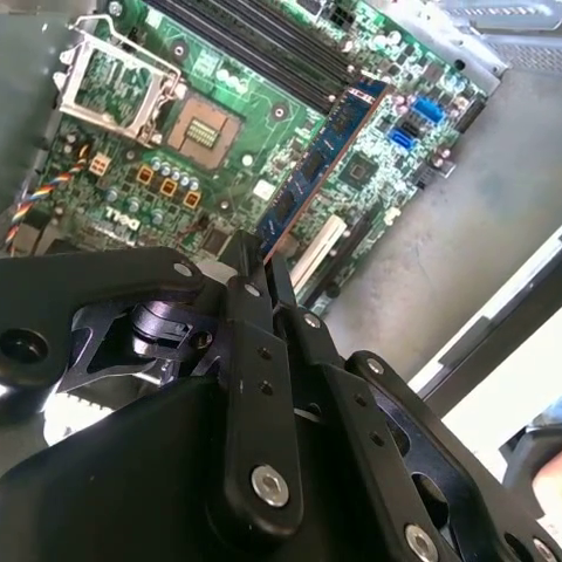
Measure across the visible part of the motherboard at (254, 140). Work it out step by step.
Real size ≈ 25.9 cm
Opposite edges: (58, 102), (436, 175)
Size in the image = √((436 - 58)² + (175 - 102)²) = 385 px
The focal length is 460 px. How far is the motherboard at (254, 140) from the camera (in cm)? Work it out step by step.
Distance = focal length · real size / size in the image = 460 · 25.9 / 385 = 30.9 cm
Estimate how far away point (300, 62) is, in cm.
29.2
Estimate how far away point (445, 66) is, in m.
0.300
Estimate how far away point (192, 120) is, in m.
0.309
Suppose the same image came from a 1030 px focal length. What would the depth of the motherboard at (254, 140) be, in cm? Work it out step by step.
Distance = focal length · real size / size in the image = 1030 · 25.9 / 385 = 69.3 cm
